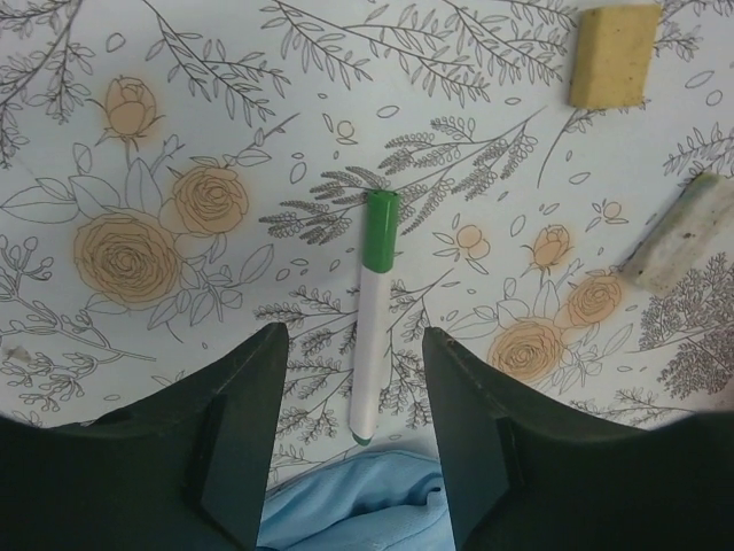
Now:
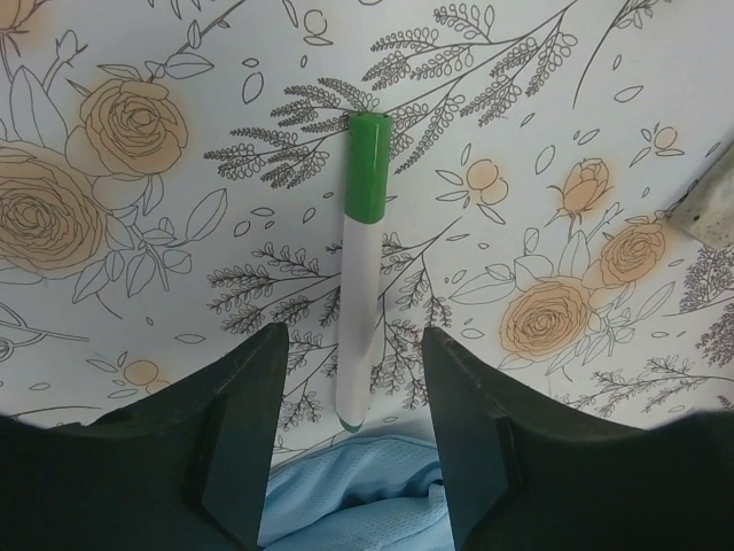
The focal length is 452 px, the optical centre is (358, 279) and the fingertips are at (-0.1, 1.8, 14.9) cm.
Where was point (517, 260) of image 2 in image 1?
[499, 303]
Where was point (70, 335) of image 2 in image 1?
[142, 355]
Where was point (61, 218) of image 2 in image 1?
[148, 264]
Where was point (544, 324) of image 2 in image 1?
[524, 357]
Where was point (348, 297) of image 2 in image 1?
[362, 330]
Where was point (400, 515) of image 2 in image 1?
[403, 519]
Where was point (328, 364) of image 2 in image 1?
[345, 386]
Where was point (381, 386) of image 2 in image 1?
[388, 407]
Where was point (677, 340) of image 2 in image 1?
[640, 374]
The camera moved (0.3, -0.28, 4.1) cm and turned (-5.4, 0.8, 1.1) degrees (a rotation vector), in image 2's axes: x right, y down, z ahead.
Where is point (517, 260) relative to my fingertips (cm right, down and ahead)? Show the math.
Same point in image 1: (499, 303)
Lens distortion: small
Corrected for the turn = (499, 303) rotated by (5.4, -0.8, -1.1) degrees = (492, 258)
Shift in x = 492 - 517 = -25 px
Pixels from centre = 492 - 358 = 134 px
Depth = (focal length · move right - pixels from centre · move ahead) / shift = (452 · 0.3 - 134 · 4.1) / (-25) = (135.6 - 549.4) / (-25) = -413.8 / (-25) = 16.6 cm
Right of the camera = (x - centre x) · depth / focal length = (517 - 358) · 16.6 / 452 = 5.8 cm
Down from the camera = (y - centre y) · depth / focal length = (260 - 279) · 16.6 / 452 = -0.7 cm
Offset = (right, down, depth) - fingertips = (5.8, -0.7, 16.6) - (-0.1, 1.8, 14.9) = (5.9, -2.5, 1.7) cm
If I closed now, would that point be between the fingertips? no
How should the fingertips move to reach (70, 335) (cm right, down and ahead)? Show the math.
Same point in image 1: (142, 355)
Lens distortion: small
Corrected for the turn = (142, 355) rotated by (5.4, -0.8, -1.1) degrees = (138, 316)
Shift in x = 138 - 70 = 68 px
Pixels from centre = 138 - 358 = -220 px
Depth = (focal length · move right - pixels from centre · move ahead) / shift = (452 · 0.3 - (-220) · 4.1) / 68 = (135.6 - (-902)) / 68 = 1037.6 / 68 = 15.3 cm
Right of the camera ≈ -9.9 cm
Down from the camera ≈ 1.9 cm
Offset = (right, down, depth) - fingertips = (-9.9, 1.9, 15.3) - (-0.1, 1.8, 14.9) = (-9.8, 0.1, 0.4) cm
If I closed now, would that point be between the fingertips? no
